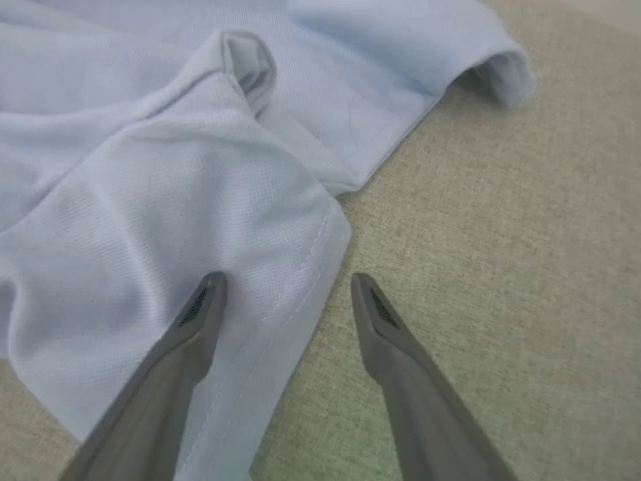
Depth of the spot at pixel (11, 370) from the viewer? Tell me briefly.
0.098 m or so.
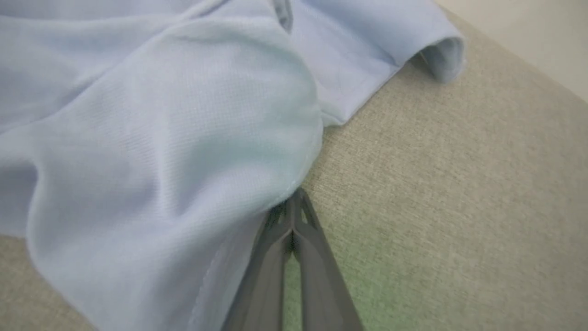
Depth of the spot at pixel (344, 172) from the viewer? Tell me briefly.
0.110 m or so.
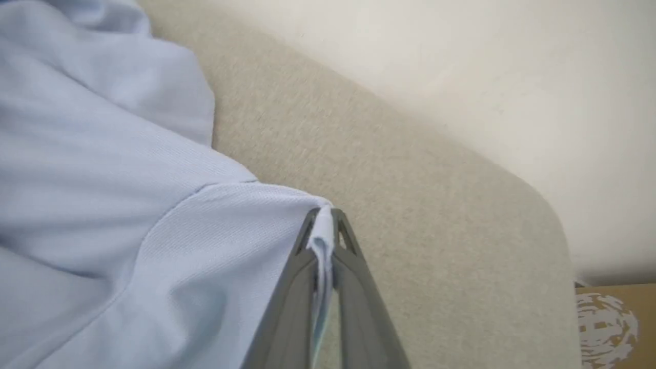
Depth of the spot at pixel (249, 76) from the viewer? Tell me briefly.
0.236 m or so.
